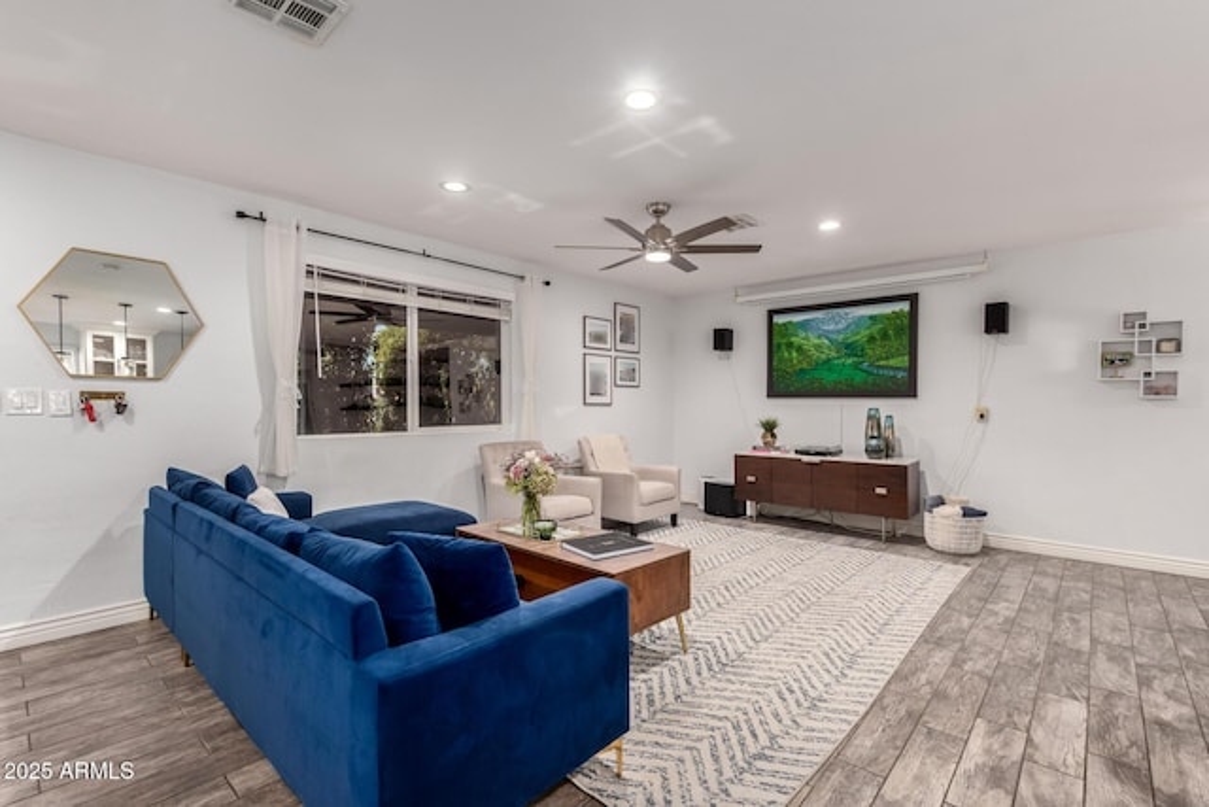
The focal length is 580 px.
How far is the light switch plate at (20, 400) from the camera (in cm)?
299.6
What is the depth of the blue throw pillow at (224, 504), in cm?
245.5
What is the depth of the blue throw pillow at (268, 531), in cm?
195.1
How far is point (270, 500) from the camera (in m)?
2.993
